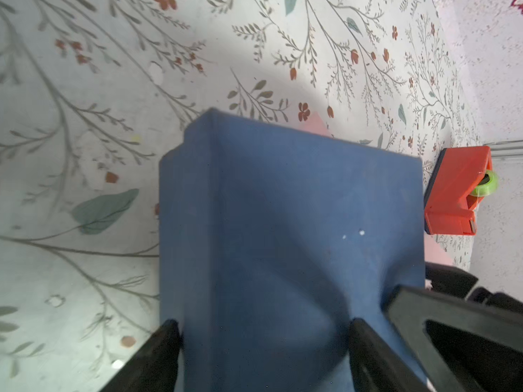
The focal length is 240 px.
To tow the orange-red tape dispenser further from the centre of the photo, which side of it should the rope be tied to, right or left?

right

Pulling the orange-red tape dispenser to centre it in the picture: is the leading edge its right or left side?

left

